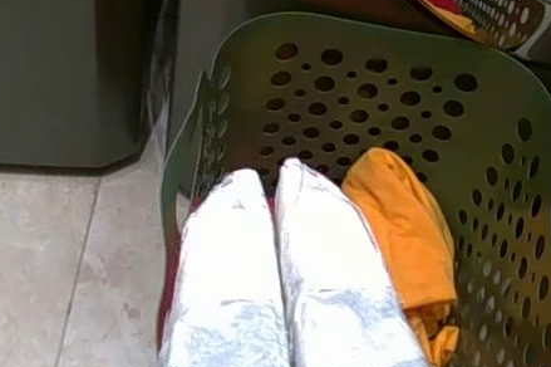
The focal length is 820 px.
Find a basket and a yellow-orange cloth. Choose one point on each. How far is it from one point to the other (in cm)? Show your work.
Basket: pixel (502, 148), depth ≈ 69.9 cm
Yellow-orange cloth: pixel (402, 234), depth ≈ 73.4 cm
Gap in the image plane ≈ 10.7 cm
Depth gap = 73.4 - 69.9 = 3.5 cm
Distance = √(gap in the image plane² + depth gap²) = √(10.7² + 3.5²) = 11.3 cm
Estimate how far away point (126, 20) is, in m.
0.764
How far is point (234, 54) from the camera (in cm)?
66.7
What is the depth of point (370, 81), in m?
0.711
